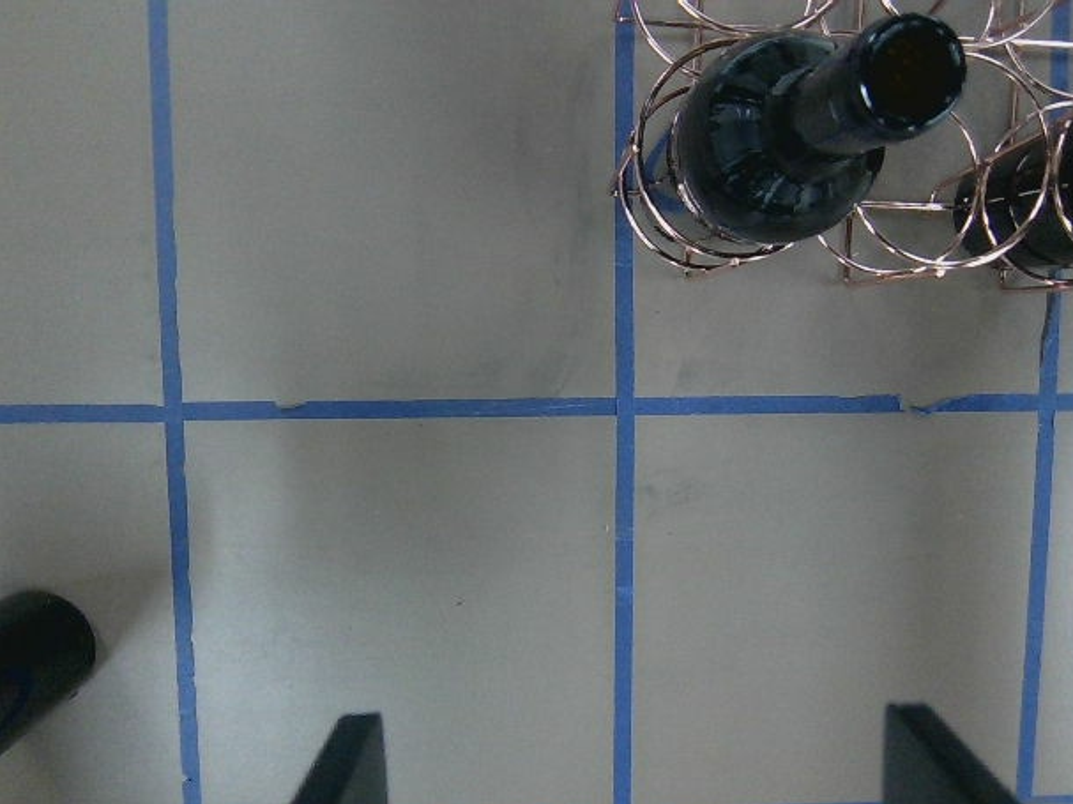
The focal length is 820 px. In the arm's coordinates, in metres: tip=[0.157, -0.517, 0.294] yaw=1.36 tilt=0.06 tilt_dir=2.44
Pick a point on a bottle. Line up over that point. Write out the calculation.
Bottle: pixel (782, 128)
Going straight down, the gripper lands at: (577, 507)
Offset right in the image ≈ 0.056 m
Offset up in the image ≈ 0.142 m
Image right, in the arm's axes = (cos(yaw), sin(yaw)) = (cos(1.36), sin(1.36)) = (0.209, 0.978)
Image up, in the arm's axes = (-sin(yaw), cos(yaw)) = (-0.978, 0.209)
Move = offset right · image right + offset up · image up = 0.056 · (0.209, 0.978) + 0.142 · (-0.978, 0.209) = (-0.127, 0.084) m
New position = tip + move = (0.157, -0.517) + (-0.127, 0.084) = (0.030, -0.433) m
Length of the move = √((-0.127)² + 0.084²) = 0.152 m
Already lined up (within 0.02 m)? 0.152 ≥ 0.02, so no
